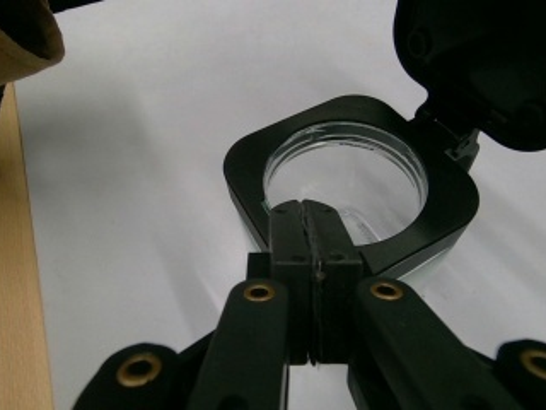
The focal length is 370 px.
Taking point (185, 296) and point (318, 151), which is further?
point (185, 296)

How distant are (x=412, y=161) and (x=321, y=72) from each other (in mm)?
188

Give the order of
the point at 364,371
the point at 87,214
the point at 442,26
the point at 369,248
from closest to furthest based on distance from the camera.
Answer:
the point at 364,371, the point at 369,248, the point at 442,26, the point at 87,214

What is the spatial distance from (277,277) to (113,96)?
0.278m

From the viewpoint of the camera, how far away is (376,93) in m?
0.283

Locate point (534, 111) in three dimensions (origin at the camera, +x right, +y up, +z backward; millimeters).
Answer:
(83, 29, -117)

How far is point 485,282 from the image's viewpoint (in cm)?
19.0

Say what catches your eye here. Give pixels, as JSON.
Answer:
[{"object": "clear container", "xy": [352, 181]}]

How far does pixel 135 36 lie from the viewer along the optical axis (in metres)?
0.352

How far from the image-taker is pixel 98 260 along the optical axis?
0.211 m

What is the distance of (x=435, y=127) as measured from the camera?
0.145m

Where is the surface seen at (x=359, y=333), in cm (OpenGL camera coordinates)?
(1.6, -2.4, -7.0)

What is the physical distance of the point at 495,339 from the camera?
0.174 m

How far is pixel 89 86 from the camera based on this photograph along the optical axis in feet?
1.016

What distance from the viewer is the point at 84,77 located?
31.8 centimetres

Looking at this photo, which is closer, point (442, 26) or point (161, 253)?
point (442, 26)

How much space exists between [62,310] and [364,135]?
0.580ft

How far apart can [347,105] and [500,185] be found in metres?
0.131
